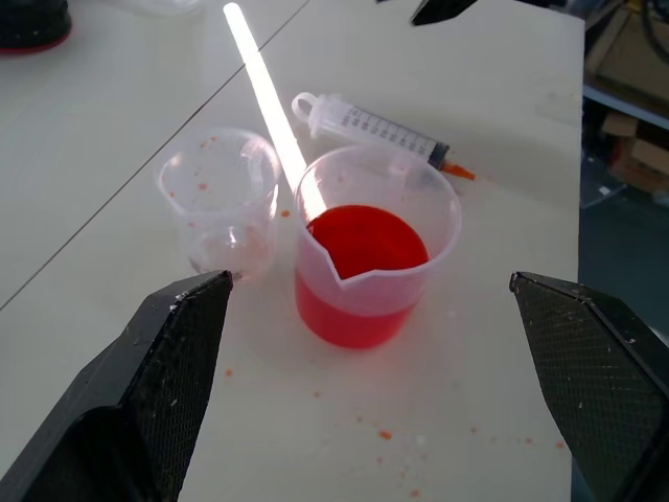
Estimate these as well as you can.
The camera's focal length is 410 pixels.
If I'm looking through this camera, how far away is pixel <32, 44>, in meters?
That's 0.429 m.
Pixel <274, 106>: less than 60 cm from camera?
yes
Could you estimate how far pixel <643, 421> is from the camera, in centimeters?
Roughly 6.1 cm from the viewpoint.
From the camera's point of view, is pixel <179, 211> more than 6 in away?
yes
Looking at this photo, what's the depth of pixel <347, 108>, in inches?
The depth is 15.3 in.
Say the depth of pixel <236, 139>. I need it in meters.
0.277 m.
